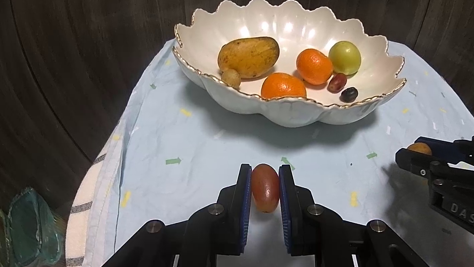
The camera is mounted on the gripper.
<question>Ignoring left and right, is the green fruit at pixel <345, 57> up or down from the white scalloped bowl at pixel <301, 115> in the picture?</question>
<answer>up</answer>
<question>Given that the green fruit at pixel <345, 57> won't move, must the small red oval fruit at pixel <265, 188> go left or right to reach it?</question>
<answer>right</answer>
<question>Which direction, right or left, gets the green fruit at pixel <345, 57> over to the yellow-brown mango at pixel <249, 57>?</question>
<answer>left</answer>
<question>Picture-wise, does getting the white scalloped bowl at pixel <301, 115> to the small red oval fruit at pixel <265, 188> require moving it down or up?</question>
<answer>down</answer>
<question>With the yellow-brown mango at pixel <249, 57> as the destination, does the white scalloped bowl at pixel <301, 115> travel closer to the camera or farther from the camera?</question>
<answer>farther</answer>
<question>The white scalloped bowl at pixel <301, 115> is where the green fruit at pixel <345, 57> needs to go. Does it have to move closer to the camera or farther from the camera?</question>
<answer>closer</answer>
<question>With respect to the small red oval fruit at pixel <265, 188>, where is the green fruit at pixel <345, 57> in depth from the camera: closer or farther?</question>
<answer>farther</answer>
